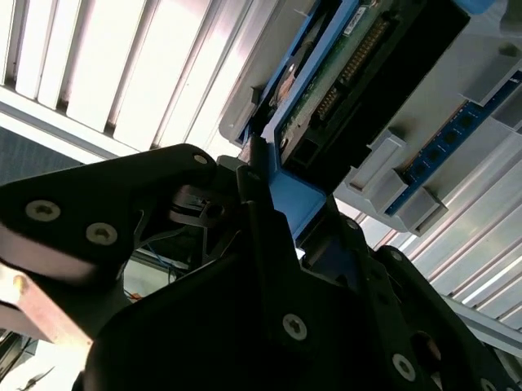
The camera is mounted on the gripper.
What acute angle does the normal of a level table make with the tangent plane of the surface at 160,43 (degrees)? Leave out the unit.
90
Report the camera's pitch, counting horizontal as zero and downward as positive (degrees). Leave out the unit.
59
